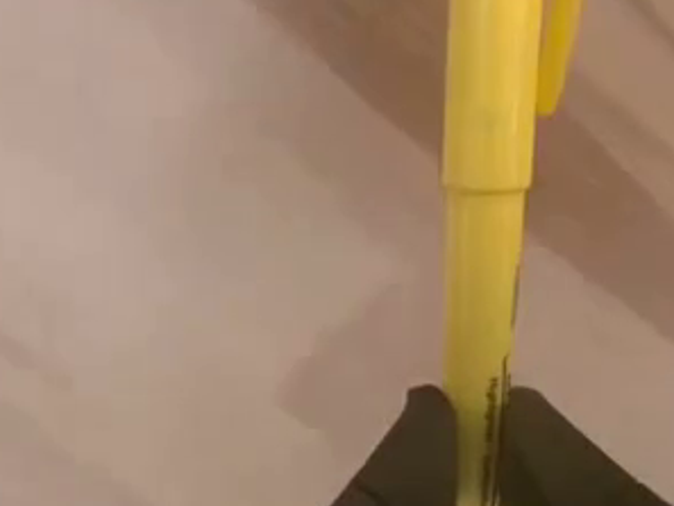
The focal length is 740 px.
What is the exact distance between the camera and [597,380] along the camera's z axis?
0.550ft

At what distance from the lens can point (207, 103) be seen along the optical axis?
0.514ft

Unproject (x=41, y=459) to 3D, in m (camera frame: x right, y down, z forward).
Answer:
(-0.073, 0.052, 0.186)

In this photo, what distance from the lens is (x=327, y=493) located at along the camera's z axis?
7.20 inches

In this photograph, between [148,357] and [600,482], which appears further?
[148,357]

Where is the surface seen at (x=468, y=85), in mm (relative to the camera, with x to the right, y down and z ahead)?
(16, -21, 91)

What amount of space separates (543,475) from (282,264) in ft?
0.329

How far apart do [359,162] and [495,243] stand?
6.7 centimetres

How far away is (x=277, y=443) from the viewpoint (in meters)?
0.179

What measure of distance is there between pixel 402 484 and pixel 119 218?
0.369 ft

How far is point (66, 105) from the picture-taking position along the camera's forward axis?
0.159m

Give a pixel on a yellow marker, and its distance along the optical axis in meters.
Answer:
(489, 155), 0.092 meters

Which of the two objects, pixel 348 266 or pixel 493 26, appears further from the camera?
pixel 348 266

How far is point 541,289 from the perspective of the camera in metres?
0.162

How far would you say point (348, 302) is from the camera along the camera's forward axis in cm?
16.7

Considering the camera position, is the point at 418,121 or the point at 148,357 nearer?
the point at 418,121

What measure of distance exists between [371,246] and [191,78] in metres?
0.051

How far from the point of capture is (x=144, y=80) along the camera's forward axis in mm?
156
